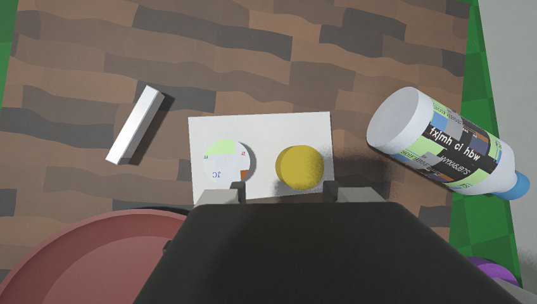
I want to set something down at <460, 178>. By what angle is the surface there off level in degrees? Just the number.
57
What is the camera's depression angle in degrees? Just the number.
80
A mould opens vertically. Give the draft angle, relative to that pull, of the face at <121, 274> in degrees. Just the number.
90
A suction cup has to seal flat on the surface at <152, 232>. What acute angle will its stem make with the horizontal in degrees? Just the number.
63
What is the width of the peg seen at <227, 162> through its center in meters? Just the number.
0.037
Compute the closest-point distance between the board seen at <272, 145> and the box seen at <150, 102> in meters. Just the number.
0.028
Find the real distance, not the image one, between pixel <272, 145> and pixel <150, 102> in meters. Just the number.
0.107
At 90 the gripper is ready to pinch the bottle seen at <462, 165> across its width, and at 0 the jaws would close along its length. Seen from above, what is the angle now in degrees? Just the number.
27
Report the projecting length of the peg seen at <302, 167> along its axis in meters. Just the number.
0.022
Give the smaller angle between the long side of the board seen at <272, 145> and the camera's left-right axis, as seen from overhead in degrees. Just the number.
4
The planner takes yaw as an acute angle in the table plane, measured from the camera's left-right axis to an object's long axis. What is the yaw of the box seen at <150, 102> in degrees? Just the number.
63
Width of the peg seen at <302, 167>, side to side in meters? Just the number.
0.037
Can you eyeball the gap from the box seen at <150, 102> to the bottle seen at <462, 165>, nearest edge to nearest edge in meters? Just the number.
0.192
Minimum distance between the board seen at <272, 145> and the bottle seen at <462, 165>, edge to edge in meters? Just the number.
0.036
